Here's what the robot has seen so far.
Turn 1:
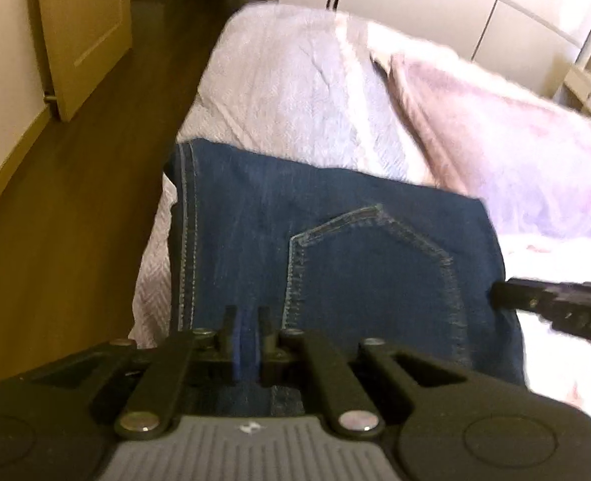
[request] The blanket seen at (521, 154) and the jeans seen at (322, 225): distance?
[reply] Around 22.1 in.
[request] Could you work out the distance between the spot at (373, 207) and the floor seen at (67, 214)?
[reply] Around 44.8 in.
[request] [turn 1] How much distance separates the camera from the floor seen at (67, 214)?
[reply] Around 41.9 in.
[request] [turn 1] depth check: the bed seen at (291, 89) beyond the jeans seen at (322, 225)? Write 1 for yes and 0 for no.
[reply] 1
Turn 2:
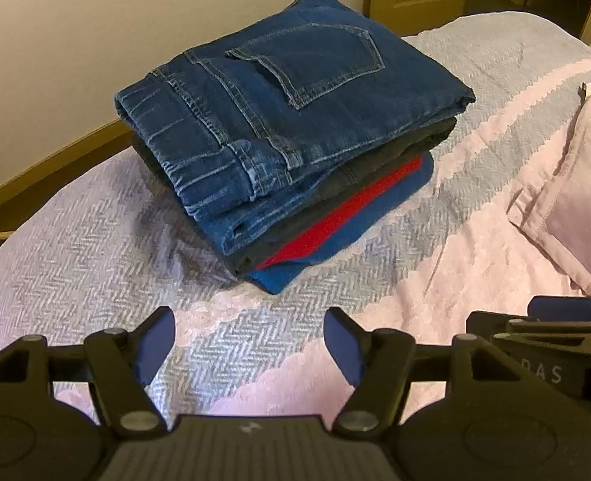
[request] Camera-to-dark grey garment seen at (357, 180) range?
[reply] Around 13.0 in.
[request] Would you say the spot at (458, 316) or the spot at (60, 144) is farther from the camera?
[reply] The spot at (60, 144).
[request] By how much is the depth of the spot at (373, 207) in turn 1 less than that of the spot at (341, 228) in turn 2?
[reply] 6.6 in.
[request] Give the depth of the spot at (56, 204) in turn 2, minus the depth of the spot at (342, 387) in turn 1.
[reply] 14.5 in.
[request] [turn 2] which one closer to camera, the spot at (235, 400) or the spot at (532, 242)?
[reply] The spot at (235, 400).
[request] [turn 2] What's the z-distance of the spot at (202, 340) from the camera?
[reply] Around 14.5 in.
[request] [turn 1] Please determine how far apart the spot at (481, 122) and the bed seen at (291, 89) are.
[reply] Around 14.1 in.
